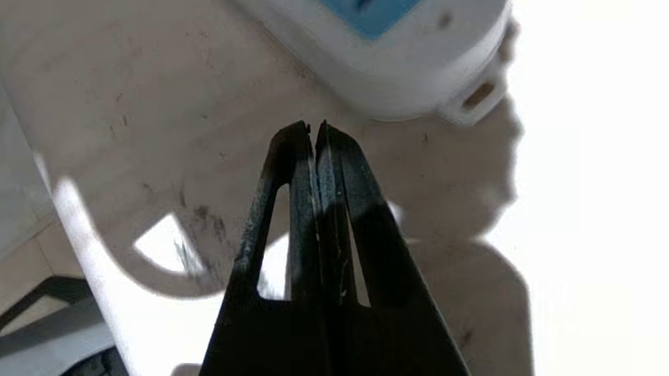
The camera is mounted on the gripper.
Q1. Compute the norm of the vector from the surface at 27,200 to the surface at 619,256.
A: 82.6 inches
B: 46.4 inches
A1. B

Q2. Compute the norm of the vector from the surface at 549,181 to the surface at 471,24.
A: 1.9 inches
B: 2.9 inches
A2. A

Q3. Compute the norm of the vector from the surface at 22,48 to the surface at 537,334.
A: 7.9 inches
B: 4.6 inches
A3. A

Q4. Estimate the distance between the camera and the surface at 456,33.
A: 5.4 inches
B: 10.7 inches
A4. A

